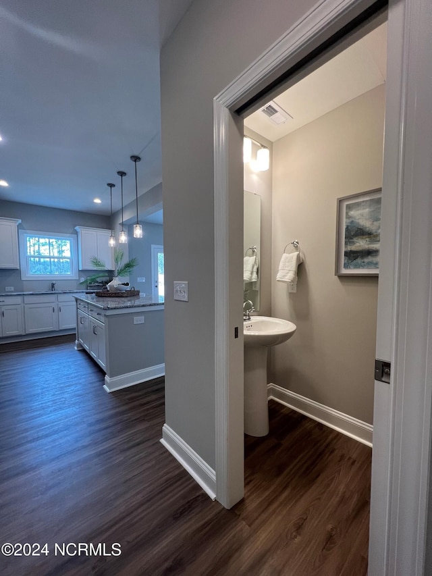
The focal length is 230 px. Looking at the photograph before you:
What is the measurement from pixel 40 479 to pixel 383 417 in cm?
196

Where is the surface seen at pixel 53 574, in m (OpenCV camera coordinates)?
(-0.70, 1.24, 1.01)

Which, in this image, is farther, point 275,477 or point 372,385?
point 372,385

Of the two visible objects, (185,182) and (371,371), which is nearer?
(185,182)

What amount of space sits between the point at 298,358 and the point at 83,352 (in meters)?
3.51

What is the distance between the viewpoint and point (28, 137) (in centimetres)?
267

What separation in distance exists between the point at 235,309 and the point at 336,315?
3.64ft

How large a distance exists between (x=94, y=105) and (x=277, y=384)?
3.18 m

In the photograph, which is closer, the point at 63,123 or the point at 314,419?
the point at 314,419

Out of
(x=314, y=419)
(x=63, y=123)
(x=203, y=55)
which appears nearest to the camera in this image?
(x=203, y=55)

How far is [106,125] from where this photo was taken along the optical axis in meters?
2.47

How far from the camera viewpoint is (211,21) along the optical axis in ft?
3.95

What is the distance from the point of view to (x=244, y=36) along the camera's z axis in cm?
105

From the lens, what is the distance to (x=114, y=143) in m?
2.82

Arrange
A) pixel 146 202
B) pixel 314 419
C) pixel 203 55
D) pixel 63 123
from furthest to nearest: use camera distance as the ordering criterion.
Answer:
pixel 146 202
pixel 63 123
pixel 314 419
pixel 203 55

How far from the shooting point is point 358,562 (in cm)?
104

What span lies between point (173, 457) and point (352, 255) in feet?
6.50

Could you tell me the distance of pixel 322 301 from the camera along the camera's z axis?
78.3 inches

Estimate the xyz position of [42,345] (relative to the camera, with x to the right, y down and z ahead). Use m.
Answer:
(-3.27, 1.08, 4.42)

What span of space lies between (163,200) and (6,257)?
16.2 ft

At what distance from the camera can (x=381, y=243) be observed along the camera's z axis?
665 millimetres

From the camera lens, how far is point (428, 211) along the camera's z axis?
59cm

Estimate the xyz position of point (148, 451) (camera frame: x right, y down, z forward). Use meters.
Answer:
(-0.49, 1.19, 1.71)
